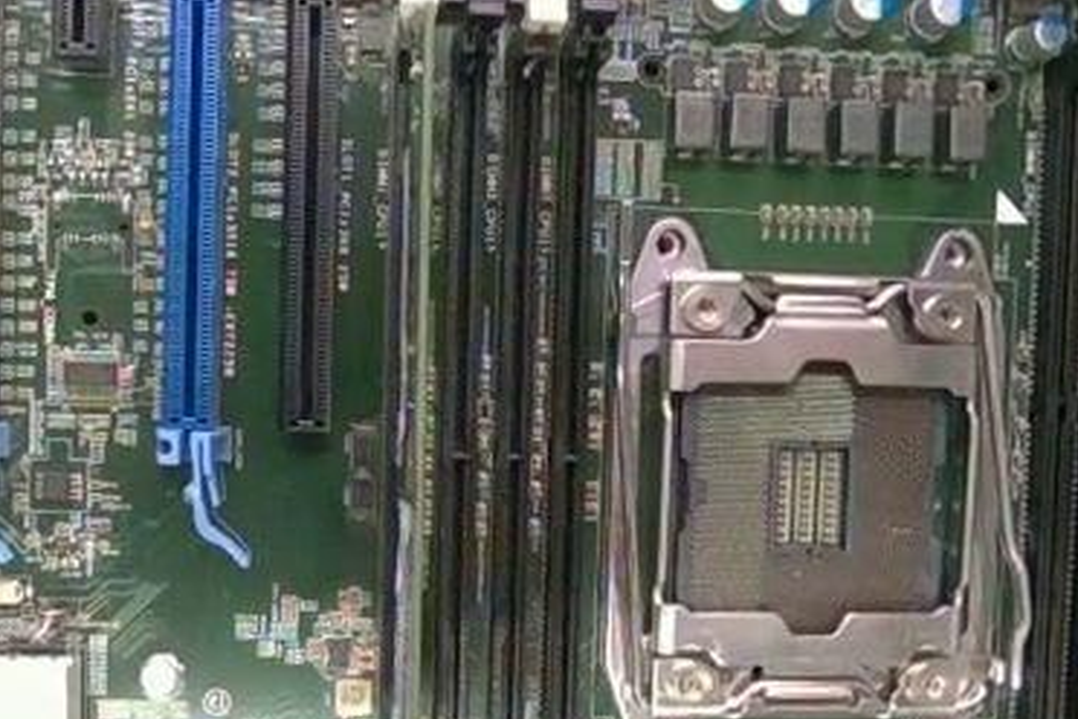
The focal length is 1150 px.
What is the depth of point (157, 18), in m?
0.207
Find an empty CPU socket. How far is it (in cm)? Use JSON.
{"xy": [818, 479], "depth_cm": 21.5}
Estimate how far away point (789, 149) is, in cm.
20.9
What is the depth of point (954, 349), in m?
0.211
